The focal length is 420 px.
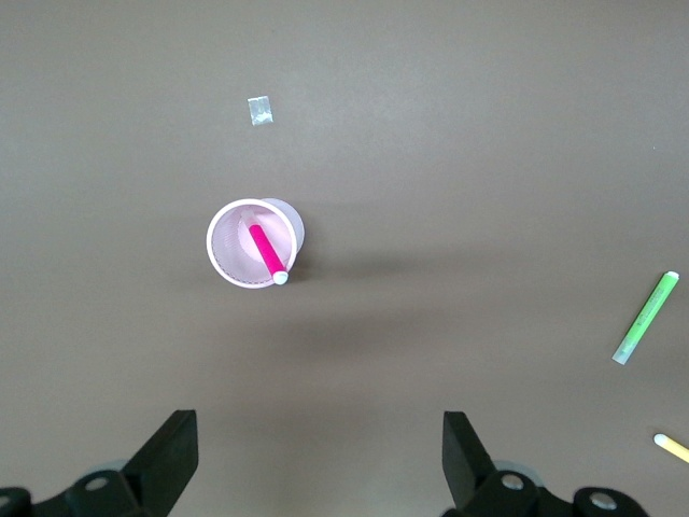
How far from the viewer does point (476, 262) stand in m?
0.517

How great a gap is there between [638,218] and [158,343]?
0.624 m

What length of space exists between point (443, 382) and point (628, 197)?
0.323 m

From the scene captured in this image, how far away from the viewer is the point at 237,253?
479 millimetres

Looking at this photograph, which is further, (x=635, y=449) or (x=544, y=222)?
(x=635, y=449)

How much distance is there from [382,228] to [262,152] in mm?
170

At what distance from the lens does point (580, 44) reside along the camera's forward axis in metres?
0.465

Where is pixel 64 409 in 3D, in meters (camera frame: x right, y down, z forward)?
(-0.387, 0.200, 0.563)

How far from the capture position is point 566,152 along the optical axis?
0.489 metres

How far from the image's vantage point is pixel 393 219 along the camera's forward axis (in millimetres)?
507

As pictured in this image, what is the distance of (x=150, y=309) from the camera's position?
0.534m

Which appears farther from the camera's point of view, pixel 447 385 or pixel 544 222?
pixel 447 385

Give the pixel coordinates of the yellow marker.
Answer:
[672, 447]

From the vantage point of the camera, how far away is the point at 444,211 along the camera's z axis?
1.656 feet

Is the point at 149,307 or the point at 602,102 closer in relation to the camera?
the point at 602,102

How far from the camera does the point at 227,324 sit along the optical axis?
1.764 ft

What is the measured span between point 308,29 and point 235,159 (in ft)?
0.551

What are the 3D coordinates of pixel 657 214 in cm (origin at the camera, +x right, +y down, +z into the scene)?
(37.7, -5.9, 50.3)
